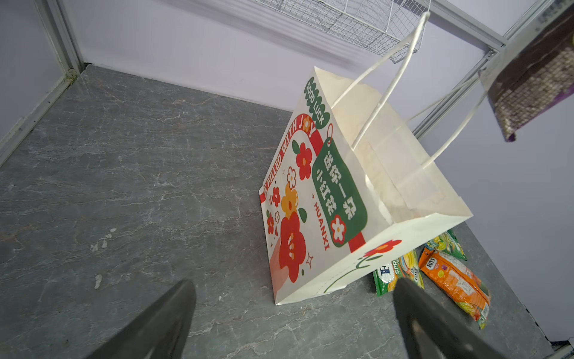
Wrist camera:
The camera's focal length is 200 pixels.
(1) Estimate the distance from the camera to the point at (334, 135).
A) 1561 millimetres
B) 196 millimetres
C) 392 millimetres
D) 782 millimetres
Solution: B) 196 millimetres
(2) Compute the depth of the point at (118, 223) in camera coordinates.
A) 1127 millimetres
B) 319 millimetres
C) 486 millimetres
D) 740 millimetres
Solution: B) 319 millimetres
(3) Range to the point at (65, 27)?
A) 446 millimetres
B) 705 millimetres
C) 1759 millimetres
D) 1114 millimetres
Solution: A) 446 millimetres
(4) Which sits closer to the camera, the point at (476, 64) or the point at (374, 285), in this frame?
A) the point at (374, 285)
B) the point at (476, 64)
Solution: A) the point at (374, 285)
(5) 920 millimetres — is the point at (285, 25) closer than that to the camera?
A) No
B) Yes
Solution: B) Yes
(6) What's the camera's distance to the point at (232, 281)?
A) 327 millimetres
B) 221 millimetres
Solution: A) 327 millimetres
